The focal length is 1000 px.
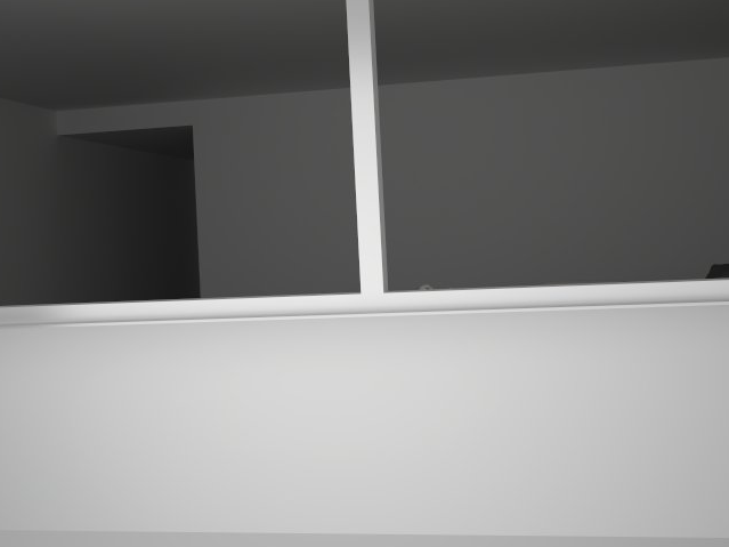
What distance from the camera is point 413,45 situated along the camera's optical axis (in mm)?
7280

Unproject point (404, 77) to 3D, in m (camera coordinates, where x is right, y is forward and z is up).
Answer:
(0.35, 8.78, 1.73)

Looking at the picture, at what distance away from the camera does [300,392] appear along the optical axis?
154 inches

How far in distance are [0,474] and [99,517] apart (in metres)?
0.46

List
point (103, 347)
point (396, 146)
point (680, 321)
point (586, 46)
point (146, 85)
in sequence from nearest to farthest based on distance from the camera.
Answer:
1. point (680, 321)
2. point (103, 347)
3. point (586, 46)
4. point (146, 85)
5. point (396, 146)

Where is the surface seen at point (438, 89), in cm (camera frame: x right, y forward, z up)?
(68, 910, 167)

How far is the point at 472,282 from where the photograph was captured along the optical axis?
9128mm

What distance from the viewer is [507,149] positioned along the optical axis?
9.02m

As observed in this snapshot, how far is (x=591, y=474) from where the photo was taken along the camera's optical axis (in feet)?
12.3

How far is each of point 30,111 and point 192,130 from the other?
1.59 m

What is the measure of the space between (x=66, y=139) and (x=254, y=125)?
203 cm

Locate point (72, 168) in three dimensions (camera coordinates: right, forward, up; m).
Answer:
(-2.96, 10.05, 1.06)

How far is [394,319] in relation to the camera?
151 inches

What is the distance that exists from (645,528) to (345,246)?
19.2 feet

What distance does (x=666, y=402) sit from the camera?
12.1 ft

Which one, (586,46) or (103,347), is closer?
(103,347)

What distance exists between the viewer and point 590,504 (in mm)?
3741

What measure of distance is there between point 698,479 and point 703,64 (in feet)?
19.3

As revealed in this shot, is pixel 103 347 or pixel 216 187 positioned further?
pixel 216 187

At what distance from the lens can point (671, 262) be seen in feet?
29.0

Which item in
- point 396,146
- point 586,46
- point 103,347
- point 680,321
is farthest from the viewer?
point 396,146

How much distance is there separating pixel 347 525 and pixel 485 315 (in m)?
0.96

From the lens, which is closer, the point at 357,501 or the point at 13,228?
the point at 357,501
